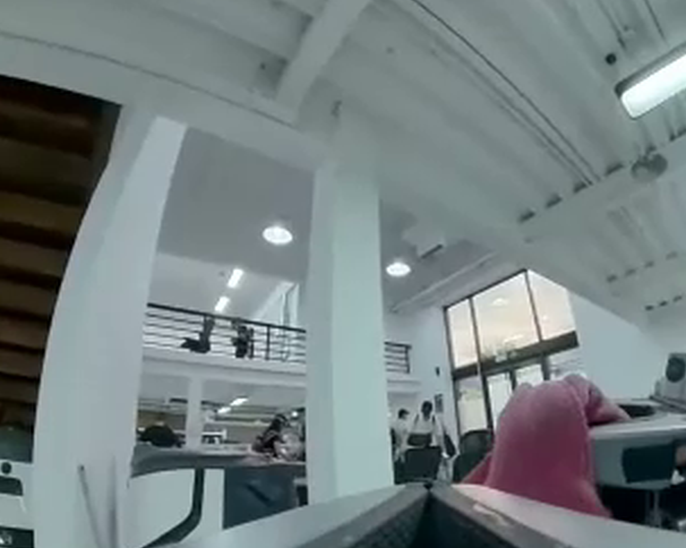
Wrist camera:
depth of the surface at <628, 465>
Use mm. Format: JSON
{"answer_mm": 114}
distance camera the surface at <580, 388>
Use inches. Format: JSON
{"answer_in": 6}
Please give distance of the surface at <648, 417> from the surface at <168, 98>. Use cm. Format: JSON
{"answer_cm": 175}
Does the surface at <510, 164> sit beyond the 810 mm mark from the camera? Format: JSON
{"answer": true}
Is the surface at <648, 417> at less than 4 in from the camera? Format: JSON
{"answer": false}
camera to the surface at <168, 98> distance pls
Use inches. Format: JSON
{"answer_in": 54}
